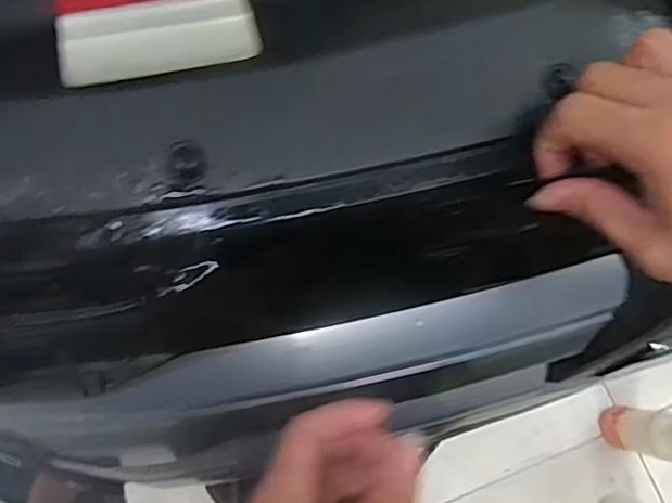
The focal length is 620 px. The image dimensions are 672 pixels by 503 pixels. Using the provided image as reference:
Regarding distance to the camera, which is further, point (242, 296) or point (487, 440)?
point (487, 440)

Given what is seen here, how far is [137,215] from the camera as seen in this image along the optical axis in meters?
0.30

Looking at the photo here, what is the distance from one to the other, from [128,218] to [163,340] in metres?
0.14

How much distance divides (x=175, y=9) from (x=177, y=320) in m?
0.20

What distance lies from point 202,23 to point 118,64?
50 millimetres

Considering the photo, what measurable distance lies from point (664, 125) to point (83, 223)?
0.857 ft

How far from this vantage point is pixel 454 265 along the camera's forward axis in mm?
439

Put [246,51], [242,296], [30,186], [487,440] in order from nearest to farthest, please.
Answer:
[30,186], [246,51], [242,296], [487,440]

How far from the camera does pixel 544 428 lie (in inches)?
54.33

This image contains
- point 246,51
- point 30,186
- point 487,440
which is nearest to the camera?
point 30,186

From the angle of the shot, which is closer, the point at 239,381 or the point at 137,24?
the point at 137,24

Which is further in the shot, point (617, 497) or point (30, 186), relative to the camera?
point (617, 497)

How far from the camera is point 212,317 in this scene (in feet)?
1.40

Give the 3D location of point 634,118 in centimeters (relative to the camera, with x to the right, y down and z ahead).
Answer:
(12.4, -5.8, 28.0)

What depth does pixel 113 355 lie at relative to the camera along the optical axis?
1.313 ft

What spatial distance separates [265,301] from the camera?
43.9 centimetres

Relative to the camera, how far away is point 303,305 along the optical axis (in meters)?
0.45

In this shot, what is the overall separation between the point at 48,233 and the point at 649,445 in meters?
1.28

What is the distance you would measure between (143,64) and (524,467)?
4.184 feet

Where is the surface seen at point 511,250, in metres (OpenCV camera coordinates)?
(0.110, -0.002, 0.426)

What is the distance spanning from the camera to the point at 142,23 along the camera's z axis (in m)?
0.31

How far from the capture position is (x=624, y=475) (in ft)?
4.61

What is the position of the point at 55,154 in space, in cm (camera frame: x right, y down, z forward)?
(-14.0, -4.8, 29.0)
